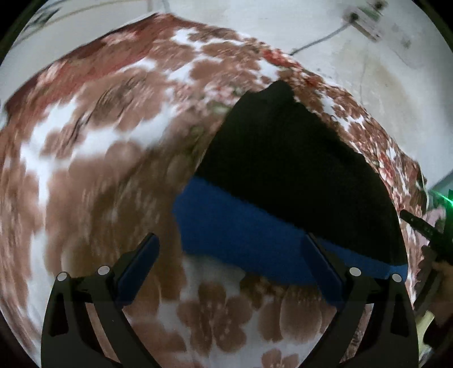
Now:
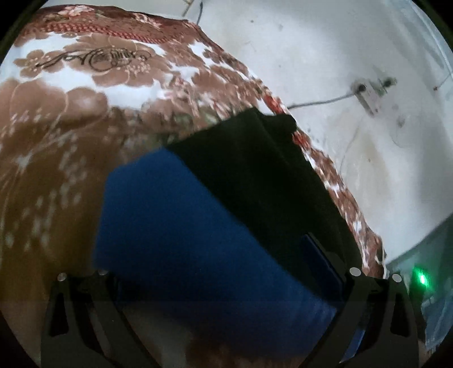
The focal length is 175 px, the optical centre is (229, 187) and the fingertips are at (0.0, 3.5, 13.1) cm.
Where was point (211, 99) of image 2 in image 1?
[213, 89]
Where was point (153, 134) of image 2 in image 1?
[182, 152]
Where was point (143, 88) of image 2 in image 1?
[157, 116]
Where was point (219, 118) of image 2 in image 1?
[227, 105]
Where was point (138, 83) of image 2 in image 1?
[151, 112]
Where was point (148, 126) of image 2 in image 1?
[176, 147]
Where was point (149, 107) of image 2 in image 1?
[169, 131]
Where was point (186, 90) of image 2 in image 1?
[190, 94]
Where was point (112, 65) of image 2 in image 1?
[122, 107]
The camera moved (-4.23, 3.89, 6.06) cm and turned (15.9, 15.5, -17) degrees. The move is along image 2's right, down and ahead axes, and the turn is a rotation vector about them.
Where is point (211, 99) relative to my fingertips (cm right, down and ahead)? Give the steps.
Same point in image 1: (213, 89)
Lens distortion: too large to triangulate
Depth ≈ 29.7 cm
Right of the camera ≈ -3.4 cm
Down from the camera ≈ -16.5 cm
Offset = (right, down, depth) - fingertips = (-3.4, -16.5, 29.7) - (0.0, 3.5, 13.1) = (-3.4, -20.0, 16.6) cm
Would closing now pinch that exact spot? no
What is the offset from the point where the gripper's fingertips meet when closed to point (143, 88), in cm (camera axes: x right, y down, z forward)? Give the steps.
Same point in image 1: (157, 116)
Lens distortion: too large to triangulate
Depth ≈ 17.2 cm
Right of the camera ≈ -10.7 cm
Down from the camera ≈ -12.2 cm
Offset = (right, down, depth) - fingertips = (-10.7, -12.2, 17.2) - (0.0, 3.5, 13.1) = (-10.7, -15.7, 4.1) cm
Would closing now pinch that exact spot? no
